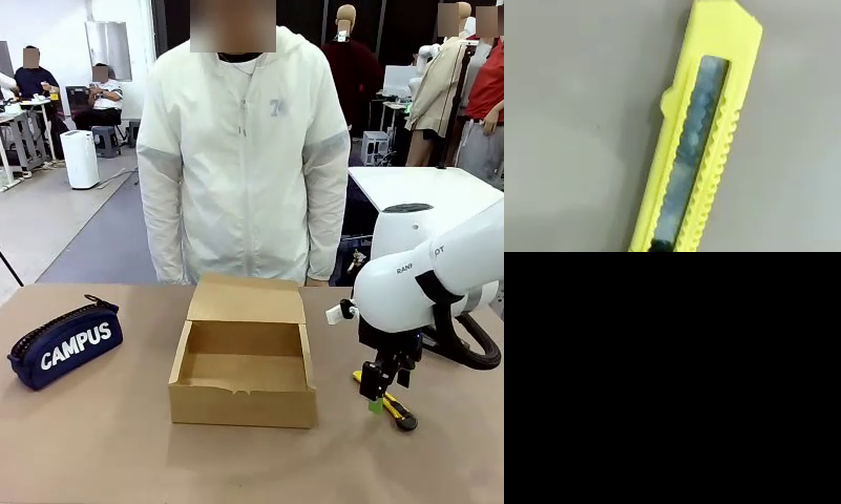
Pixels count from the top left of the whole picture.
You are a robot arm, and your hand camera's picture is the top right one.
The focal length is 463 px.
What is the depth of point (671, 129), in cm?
14.7
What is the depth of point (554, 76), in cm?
14.5
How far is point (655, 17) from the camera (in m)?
0.136
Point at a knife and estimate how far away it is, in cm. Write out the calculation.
Location: (692, 173)
Edge pixels: (651, 164), (718, 188)
Apparent span = √((718 - 651)² + (188 - 164)²) = 71 px
Actual span ≈ 2.5 cm
Distance from the camera = focal length × actual span / apparent span = 463 × 2.5 / 71 = 16.3 cm
